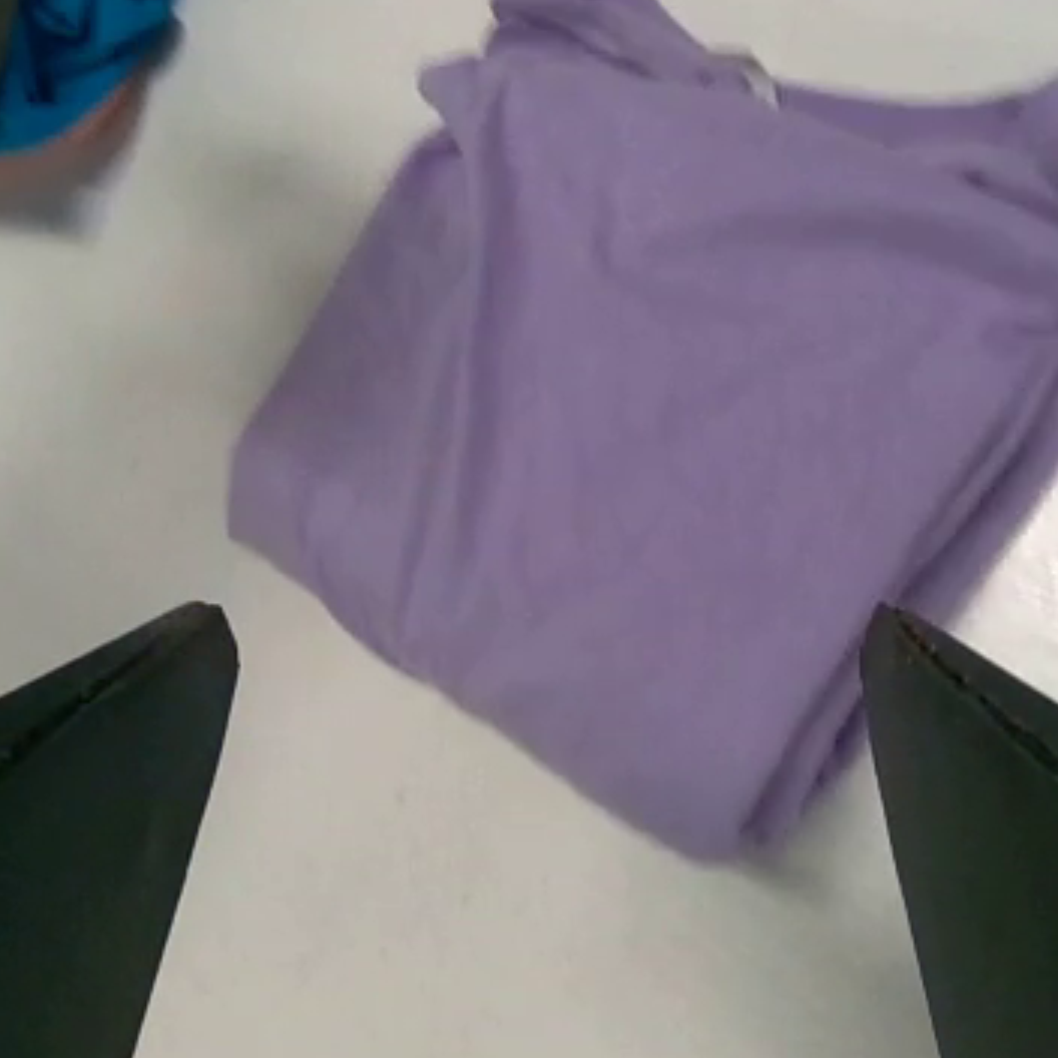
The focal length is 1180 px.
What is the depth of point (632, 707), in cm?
32.1
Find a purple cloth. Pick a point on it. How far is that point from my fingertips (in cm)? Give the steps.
Where the fingertips would meet: pixel (546, 636), depth ≈ 14.9 cm
Purple cloth: pixel (692, 365), depth ≈ 33.6 cm
Forward = object depth − fingertip depth = 33.6 − 14.9 = 18.7 cm
Right of the fingertips ≈ 3.4 cm
Down from the fingertips ≈ -5.6 cm
Straight-line distance = √(forward² + right² + down²) = √(18.7² + 3.4² + (-5.6)²) = 19.8 cm
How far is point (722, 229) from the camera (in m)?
0.34
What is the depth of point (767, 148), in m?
0.34
